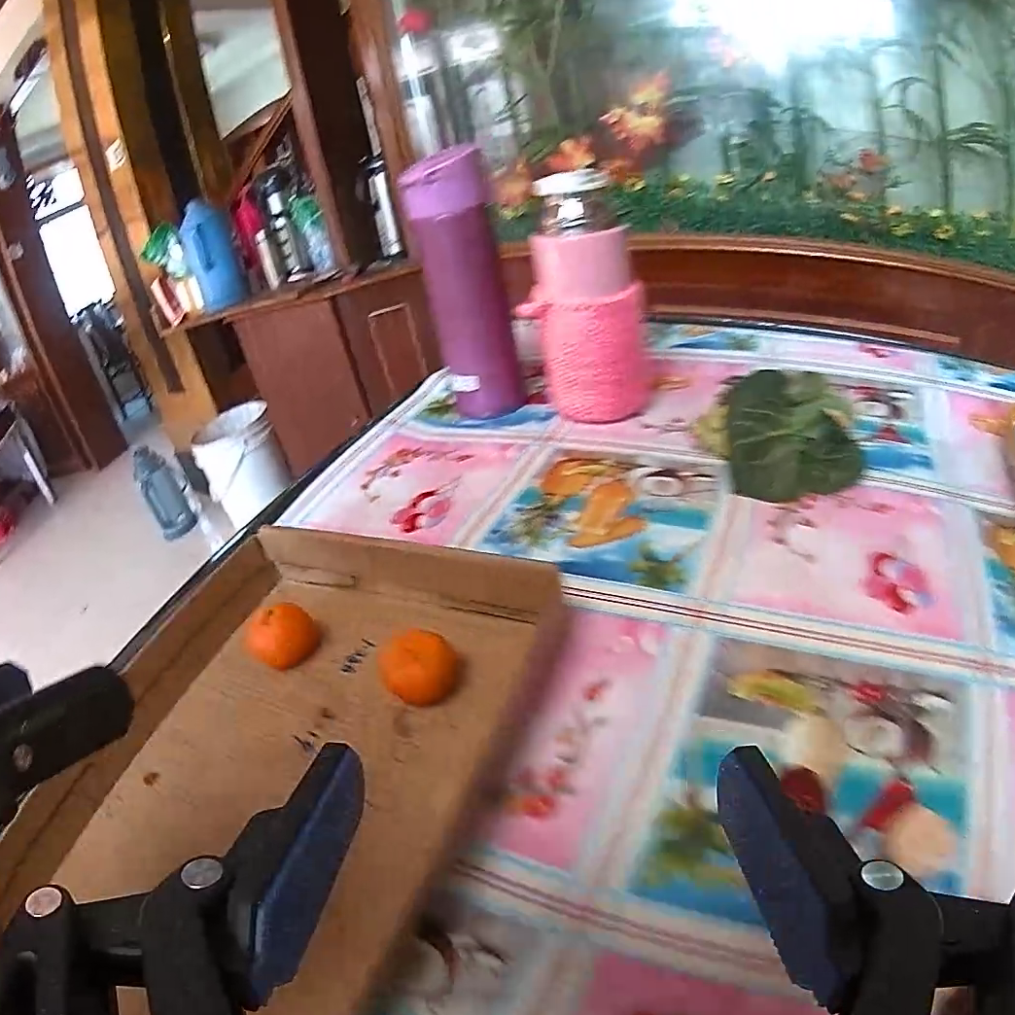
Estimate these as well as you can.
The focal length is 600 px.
The orange at (x=420, y=666) is roughly 4cm across.
Seen from the camera, the shallow brown cardboard tray at (x=226, y=731) lies at a depth of 27cm.
The camera's distance to the orange at (x=420, y=666) comes out to 25cm.
